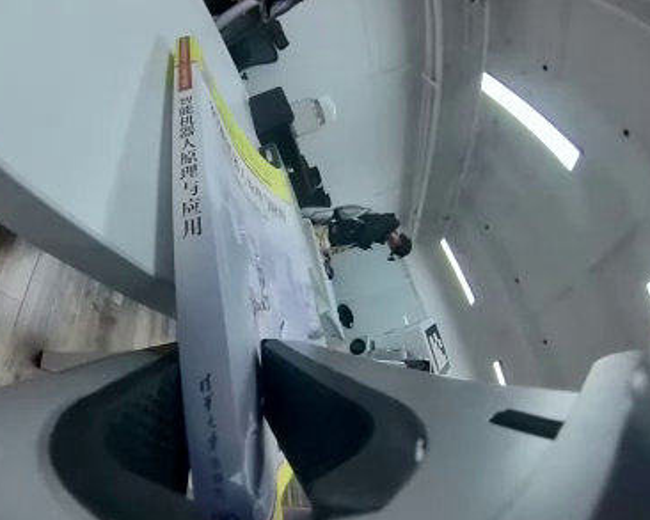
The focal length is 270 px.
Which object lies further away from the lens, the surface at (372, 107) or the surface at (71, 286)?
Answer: The surface at (372, 107)
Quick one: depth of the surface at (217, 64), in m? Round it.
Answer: Around 0.31 metres
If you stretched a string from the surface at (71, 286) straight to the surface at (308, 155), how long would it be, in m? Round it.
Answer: Around 3.86 metres
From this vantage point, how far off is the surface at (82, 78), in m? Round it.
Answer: Around 0.05 metres
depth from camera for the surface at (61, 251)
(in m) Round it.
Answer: Around 0.06 metres
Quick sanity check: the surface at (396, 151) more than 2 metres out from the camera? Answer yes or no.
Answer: Yes
